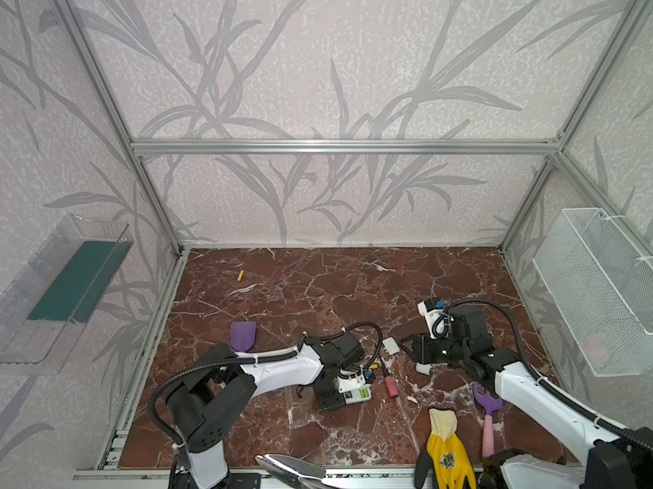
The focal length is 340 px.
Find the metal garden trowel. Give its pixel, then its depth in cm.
(312, 478), 78.5 cm
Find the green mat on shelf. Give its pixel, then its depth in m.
(85, 280), 0.664 m
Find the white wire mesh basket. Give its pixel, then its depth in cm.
(619, 313), 65.1 cm
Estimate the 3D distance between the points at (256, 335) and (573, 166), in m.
1.00
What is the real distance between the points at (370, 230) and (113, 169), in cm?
81.0
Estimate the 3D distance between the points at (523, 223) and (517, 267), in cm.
16.2
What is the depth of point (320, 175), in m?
1.08
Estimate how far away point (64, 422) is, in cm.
75.9
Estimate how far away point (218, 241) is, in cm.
128.3
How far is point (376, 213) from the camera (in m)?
1.19
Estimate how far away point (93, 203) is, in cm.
85.1
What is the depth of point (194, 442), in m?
0.46
